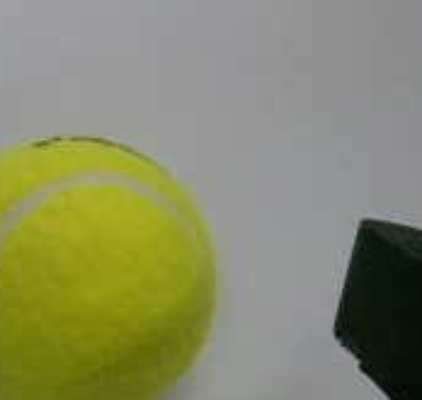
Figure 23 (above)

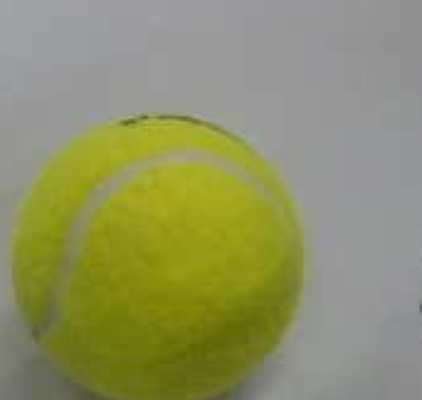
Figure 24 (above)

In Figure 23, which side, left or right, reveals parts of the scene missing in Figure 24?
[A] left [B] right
B
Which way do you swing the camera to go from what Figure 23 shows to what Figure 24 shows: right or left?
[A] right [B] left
B
